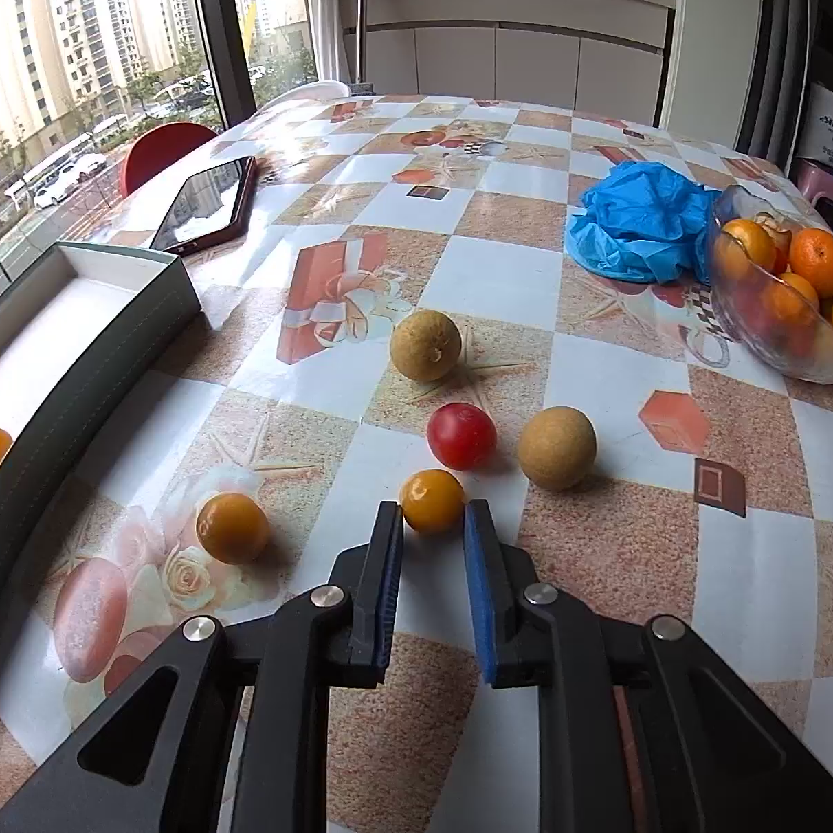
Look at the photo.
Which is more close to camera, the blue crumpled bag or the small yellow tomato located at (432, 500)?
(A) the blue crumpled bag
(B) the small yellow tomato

(B) the small yellow tomato

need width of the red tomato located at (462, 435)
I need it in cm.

2.2 centimeters

